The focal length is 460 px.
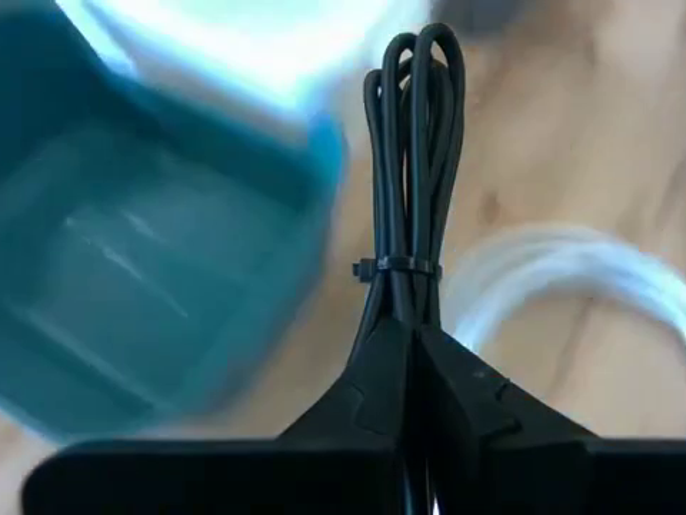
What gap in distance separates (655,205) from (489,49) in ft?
0.515

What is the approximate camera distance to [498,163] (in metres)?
0.278

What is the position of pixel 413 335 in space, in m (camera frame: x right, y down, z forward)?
(0.015, 0.017, 0.098)

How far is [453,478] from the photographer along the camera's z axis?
72 mm

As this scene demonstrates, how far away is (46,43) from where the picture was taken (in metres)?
0.241

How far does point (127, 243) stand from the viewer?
0.842 ft

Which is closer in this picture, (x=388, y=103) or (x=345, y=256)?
(x=388, y=103)

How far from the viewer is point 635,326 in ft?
0.740

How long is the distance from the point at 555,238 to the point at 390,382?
21.2cm

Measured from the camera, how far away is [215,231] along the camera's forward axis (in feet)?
0.843

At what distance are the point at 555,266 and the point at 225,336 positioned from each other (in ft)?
0.577

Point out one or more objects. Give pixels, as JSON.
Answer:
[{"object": "tie", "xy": [403, 265]}]

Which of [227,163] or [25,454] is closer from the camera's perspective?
[25,454]

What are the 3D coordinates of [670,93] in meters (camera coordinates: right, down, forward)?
(0.221, -0.111, 0.299)

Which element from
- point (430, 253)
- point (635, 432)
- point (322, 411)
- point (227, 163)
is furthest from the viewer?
point (227, 163)

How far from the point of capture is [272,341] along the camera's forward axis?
0.232m

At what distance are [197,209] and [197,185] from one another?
1.6 centimetres

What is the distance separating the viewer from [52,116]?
0.260 m
